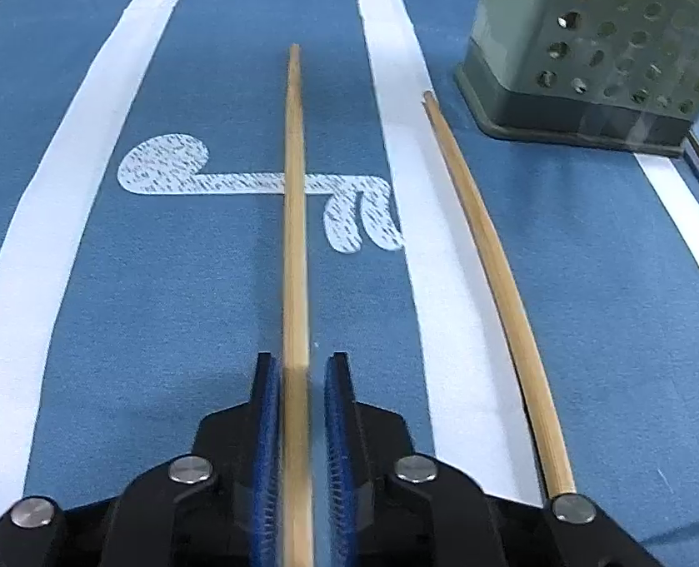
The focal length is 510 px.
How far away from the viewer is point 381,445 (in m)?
0.09

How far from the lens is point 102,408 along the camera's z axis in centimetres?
11.8

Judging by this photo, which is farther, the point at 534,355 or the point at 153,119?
the point at 153,119

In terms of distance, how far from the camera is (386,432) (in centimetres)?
9.5

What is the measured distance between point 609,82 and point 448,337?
13.7cm

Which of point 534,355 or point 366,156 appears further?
point 366,156

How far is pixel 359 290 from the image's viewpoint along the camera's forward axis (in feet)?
0.50

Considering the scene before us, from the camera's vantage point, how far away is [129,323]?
0.13m

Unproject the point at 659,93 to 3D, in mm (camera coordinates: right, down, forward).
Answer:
(146, -83, 195)

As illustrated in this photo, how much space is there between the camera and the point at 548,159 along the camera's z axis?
0.21m

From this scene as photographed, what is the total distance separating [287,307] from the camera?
14.1 cm

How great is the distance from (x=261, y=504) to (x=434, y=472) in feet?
0.09

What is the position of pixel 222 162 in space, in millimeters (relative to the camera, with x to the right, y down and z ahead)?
(-45, -43, 175)

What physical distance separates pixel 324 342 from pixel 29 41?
22.4cm

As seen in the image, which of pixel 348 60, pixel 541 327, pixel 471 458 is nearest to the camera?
pixel 471 458

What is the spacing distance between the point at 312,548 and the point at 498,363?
0.241ft

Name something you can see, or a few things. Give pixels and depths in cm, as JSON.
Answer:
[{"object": "green perforated utensil holder", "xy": [627, 2], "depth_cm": 15.5}, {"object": "wooden chopstick", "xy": [294, 218], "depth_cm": 15.9}]

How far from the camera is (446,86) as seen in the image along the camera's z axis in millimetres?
226
